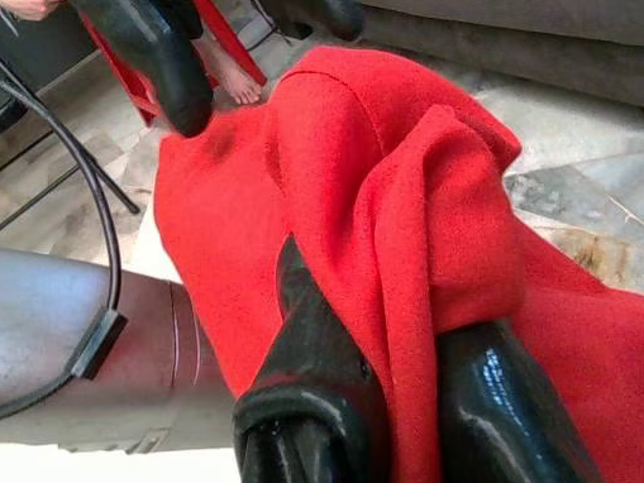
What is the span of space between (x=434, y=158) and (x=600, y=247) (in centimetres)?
84.6

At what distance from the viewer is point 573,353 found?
90 millimetres

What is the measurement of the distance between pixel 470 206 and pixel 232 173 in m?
0.110

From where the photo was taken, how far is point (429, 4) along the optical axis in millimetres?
976

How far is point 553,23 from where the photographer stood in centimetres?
81.0

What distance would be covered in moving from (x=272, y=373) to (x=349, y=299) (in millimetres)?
13

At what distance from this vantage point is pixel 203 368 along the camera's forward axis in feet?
0.863

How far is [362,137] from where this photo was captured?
7.5 cm

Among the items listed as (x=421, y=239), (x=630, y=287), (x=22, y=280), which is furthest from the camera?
(x=630, y=287)

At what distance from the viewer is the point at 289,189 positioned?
7.4 centimetres

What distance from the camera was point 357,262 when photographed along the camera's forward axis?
0.065 metres

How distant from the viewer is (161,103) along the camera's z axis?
7.54 inches

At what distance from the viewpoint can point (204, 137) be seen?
200mm

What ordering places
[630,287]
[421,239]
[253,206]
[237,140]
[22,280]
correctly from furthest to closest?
[630,287] > [22,280] > [237,140] > [253,206] > [421,239]

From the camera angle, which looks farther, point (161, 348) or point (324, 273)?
point (161, 348)

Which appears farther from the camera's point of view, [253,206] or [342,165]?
[253,206]

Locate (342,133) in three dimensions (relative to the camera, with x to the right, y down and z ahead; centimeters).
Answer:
(0.3, -1.6, 7.3)

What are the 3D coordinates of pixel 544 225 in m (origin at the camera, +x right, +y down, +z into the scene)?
(0.373, -0.027, 0.854)

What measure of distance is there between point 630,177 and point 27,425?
91.4cm

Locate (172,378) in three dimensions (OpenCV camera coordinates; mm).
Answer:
(-73, 67, 253)

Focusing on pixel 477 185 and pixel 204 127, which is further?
pixel 204 127

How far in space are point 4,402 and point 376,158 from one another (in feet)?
0.689
